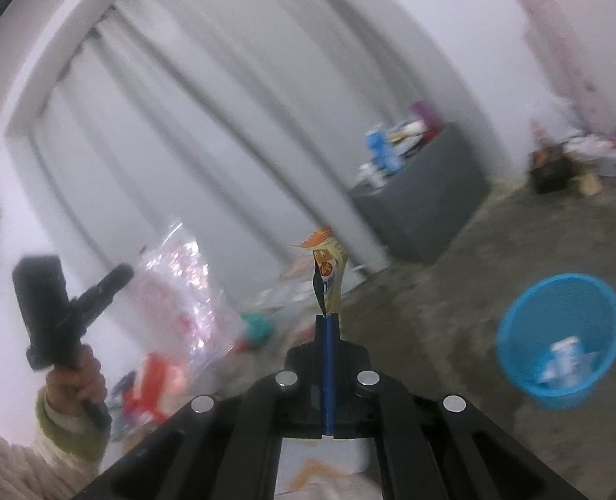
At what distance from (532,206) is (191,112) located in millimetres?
1534

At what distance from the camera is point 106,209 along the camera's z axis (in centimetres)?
129.7

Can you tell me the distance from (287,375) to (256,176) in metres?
1.186

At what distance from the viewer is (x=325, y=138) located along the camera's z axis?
3.941 feet

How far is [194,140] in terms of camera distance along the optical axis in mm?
1161

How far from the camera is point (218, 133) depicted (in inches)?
44.30

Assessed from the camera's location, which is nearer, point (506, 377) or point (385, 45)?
point (506, 377)

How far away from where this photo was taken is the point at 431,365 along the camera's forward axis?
2.247ft

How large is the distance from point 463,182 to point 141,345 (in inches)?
73.99

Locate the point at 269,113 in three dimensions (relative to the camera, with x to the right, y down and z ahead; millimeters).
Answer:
(-176, -591, 1076)

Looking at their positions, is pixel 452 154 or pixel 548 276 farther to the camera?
pixel 452 154

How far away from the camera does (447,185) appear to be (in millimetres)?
997

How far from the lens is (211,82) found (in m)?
1.065

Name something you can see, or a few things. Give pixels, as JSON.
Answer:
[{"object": "blue waste basket", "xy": [561, 334]}, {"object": "yellow Enaak snack packet", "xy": [331, 277]}]

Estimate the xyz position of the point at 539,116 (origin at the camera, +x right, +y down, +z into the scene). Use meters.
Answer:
(0.995, -0.604, 0.759)

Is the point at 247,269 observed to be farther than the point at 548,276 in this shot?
Yes

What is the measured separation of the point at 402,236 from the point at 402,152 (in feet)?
1.138

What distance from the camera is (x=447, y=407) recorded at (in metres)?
0.060
